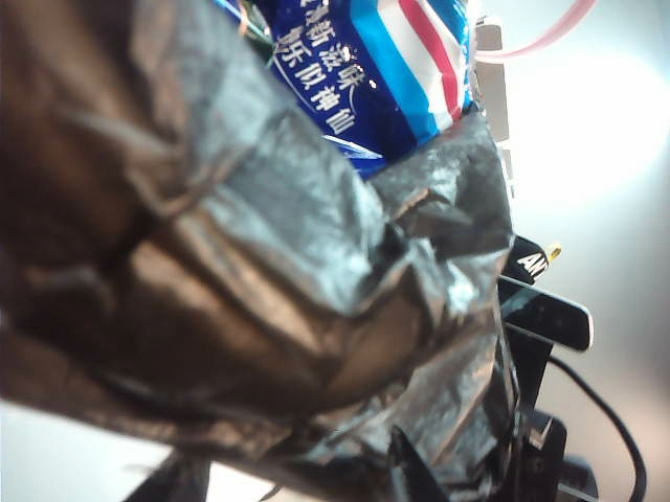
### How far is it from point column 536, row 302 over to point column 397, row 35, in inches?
Around 6.4 in

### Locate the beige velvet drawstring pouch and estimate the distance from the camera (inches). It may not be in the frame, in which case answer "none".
none

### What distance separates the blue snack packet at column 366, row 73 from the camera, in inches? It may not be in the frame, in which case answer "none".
Around 6.7 in

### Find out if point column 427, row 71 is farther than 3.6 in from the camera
Yes

